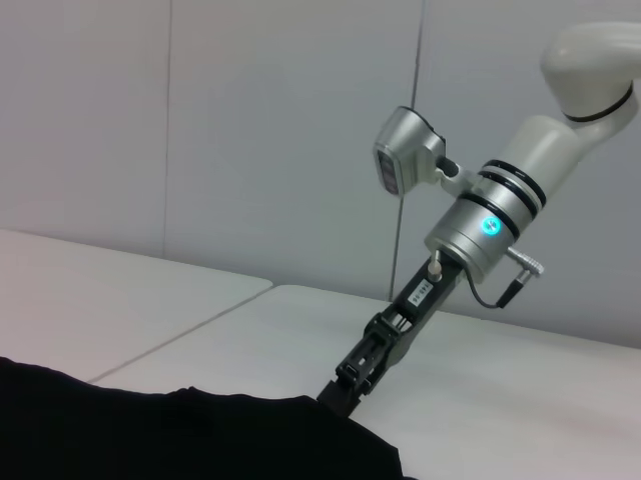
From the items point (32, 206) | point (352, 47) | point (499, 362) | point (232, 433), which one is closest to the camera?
point (232, 433)

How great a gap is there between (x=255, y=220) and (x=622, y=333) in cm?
51.6

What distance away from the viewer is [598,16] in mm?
714

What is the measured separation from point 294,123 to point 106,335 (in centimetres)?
40.1

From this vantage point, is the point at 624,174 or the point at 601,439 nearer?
the point at 601,439

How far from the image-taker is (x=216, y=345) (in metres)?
0.63

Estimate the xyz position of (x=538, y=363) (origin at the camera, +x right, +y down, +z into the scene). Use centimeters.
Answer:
(24.2, 13.0, 66.4)

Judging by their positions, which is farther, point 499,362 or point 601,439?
point 499,362

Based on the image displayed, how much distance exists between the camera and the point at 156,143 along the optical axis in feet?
3.07

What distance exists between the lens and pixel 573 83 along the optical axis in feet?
1.54

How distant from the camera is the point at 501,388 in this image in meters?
0.59

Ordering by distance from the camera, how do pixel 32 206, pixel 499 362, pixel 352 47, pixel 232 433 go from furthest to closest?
pixel 32 206
pixel 352 47
pixel 499 362
pixel 232 433

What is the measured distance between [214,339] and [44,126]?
549mm

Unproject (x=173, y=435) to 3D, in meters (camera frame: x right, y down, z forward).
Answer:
(-0.100, 0.138, 0.441)

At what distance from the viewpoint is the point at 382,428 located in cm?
49.2

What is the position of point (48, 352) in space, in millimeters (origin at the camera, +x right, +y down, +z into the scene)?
(-246, 102, 572)

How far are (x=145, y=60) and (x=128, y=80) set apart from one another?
1.66 inches

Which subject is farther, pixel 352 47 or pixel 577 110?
pixel 352 47

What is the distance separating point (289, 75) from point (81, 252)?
41.6 centimetres

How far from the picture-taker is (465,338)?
0.72 m

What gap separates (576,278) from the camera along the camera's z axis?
2.560 ft

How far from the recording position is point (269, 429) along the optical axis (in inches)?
18.13

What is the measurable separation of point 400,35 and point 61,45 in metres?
0.52
